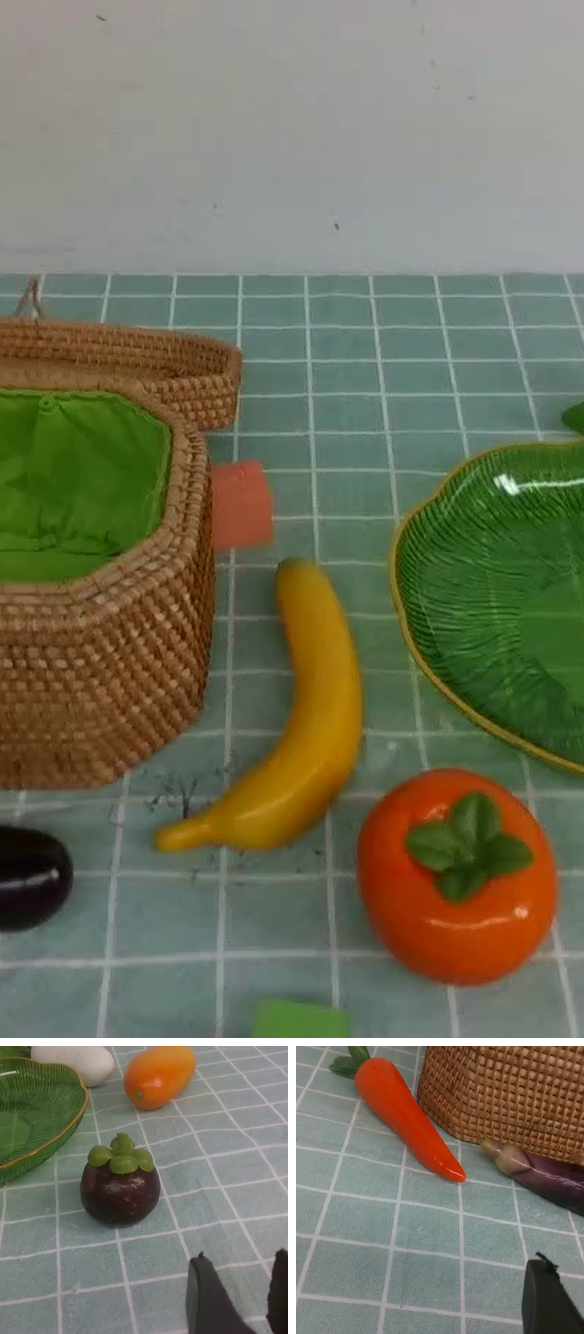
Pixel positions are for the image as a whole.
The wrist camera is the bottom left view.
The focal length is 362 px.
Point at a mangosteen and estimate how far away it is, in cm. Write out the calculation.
Location: (120, 1190)
Opposite edges: (107, 1147), (131, 1224)
Apparent size = sqrt((131 - 107)**2 + (1224 - 1147)**2) = 81 px
Real size ~ 6.1 cm
Distance from the camera = focal length * real size / apparent size = 362 * 6.1 / 81 = 27.3 cm
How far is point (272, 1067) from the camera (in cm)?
45.8
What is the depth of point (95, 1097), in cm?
45.8
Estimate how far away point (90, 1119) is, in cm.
42.0
